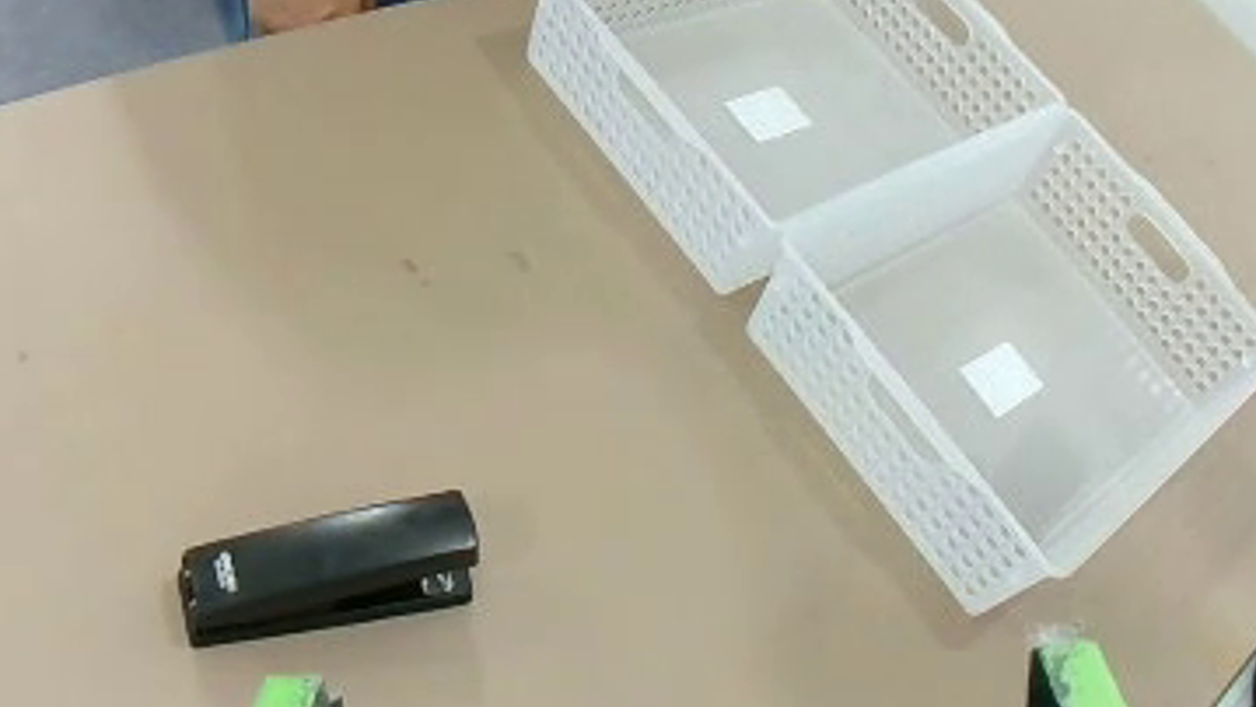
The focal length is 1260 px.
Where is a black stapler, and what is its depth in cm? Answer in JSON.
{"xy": [386, 558], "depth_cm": 47.0}
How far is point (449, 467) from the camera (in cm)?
55.7
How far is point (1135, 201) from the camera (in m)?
0.75
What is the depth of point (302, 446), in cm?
53.6
